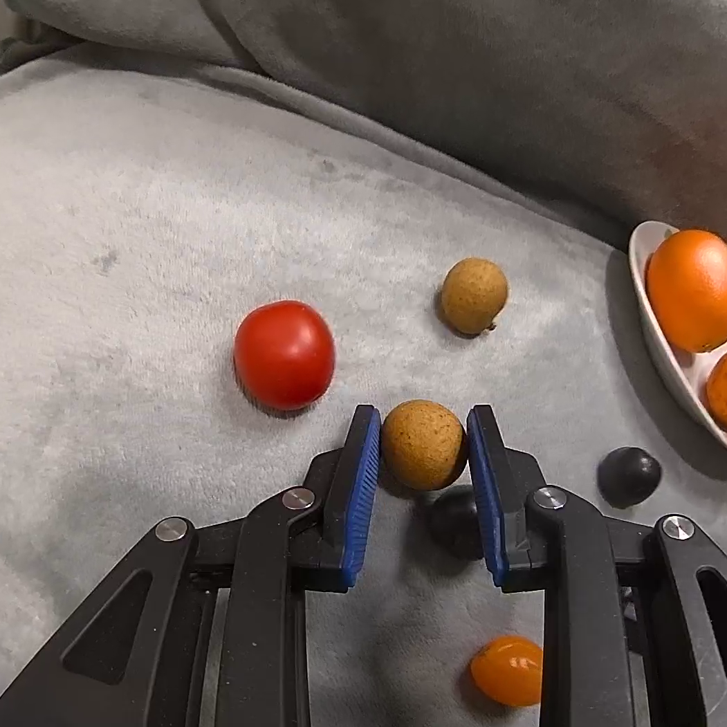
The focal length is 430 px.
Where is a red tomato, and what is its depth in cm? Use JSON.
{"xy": [284, 354], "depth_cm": 11.5}
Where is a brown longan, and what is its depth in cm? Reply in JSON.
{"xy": [422, 452], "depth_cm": 11.6}
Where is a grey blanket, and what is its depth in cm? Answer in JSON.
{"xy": [86, 209], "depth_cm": 12.6}
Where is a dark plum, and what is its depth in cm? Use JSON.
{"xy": [457, 517], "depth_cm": 11.5}
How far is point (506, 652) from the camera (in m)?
0.095
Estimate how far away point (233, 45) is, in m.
0.189
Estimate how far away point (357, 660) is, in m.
0.090
